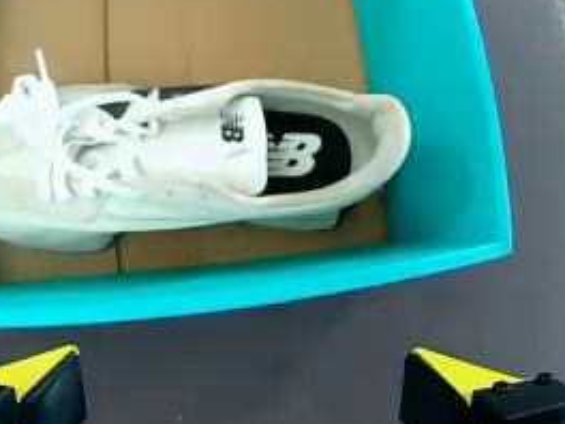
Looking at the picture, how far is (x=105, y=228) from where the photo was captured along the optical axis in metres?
0.23

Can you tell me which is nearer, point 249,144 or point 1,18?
point 249,144

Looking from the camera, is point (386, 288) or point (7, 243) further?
point (386, 288)

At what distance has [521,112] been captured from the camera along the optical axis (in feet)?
1.38

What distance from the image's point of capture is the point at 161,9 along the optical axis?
0.32 meters

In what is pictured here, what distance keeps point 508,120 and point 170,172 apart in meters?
0.35

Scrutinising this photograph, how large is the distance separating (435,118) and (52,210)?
0.24 m

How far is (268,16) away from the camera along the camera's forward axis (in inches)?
13.37

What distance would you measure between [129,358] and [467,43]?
311 millimetres

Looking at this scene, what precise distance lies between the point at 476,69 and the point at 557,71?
1.013ft

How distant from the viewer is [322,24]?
1.157 feet

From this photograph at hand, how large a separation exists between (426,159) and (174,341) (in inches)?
8.75

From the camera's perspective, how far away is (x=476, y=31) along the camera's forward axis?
237 millimetres

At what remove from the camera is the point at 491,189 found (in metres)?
0.24

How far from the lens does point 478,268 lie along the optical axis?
1.285 ft

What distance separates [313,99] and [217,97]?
0.06 m

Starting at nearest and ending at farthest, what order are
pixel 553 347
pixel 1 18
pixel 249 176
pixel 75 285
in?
pixel 249 176 → pixel 75 285 → pixel 1 18 → pixel 553 347

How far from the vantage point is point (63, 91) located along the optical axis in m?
0.23

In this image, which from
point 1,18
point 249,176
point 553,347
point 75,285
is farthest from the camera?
point 553,347

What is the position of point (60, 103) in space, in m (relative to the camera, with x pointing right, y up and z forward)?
(-0.123, 0.060, 0.224)

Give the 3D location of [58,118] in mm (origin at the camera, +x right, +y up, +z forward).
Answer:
(-118, 49, 214)

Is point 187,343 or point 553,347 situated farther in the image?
point 553,347

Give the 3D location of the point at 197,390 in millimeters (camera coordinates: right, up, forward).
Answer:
(-62, -136, 317)
